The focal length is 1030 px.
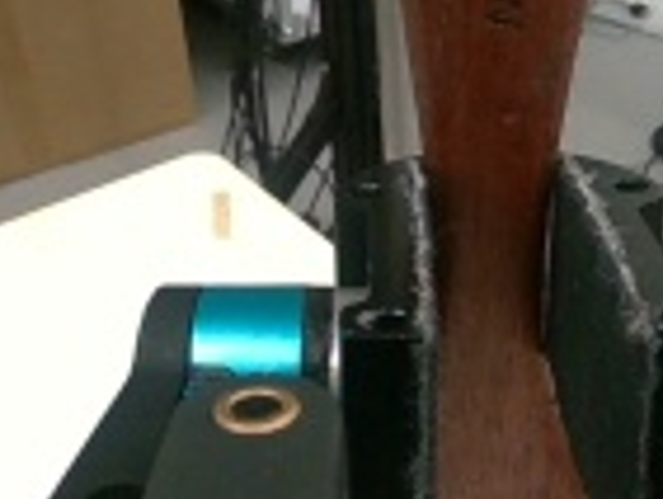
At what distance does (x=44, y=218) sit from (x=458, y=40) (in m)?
0.685

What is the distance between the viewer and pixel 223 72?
236.1 centimetres

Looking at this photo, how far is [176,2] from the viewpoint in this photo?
2073 millimetres

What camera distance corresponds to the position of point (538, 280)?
0.345 feet

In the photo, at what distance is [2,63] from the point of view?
1.972 m

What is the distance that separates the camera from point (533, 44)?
0.089 meters

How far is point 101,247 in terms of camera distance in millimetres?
702

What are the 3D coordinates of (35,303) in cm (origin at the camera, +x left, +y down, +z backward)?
(18.5, 3.3, -65.4)

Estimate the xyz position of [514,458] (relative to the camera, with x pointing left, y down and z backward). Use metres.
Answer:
(-0.021, 0.023, -0.115)

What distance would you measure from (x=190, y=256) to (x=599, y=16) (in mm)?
2096

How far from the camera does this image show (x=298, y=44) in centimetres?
218.7

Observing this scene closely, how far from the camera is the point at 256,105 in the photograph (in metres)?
1.464

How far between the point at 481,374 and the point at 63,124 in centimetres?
207.1

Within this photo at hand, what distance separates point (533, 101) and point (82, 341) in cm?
55.7

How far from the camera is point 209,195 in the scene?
0.748 meters

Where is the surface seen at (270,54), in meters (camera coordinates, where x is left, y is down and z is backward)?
(0.128, -0.420, -2.192)

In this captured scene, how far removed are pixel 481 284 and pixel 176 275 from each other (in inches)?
22.57
